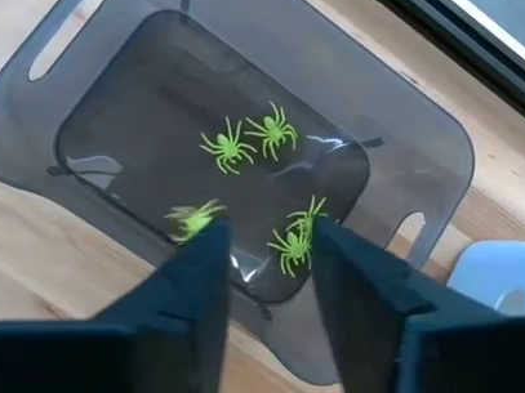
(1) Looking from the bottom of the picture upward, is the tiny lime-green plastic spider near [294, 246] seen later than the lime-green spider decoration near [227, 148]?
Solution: No.
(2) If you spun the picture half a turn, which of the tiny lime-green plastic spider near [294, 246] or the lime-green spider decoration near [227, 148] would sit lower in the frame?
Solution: The lime-green spider decoration.
